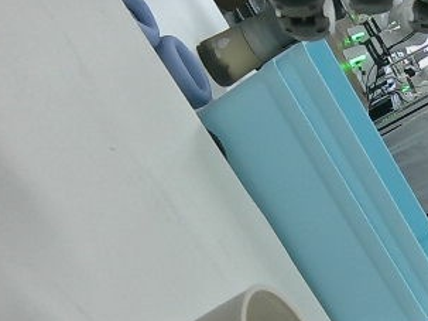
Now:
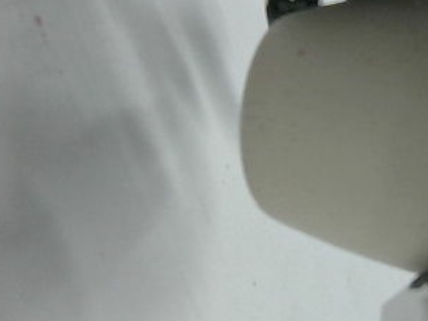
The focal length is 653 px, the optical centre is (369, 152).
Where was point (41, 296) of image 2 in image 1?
out of view
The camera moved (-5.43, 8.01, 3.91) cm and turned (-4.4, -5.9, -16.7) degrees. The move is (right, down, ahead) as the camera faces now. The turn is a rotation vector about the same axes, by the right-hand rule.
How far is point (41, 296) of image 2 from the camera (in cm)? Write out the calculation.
Match in image 1: out of view, so can't triangulate
Depth by eye ~ 16.9 cm
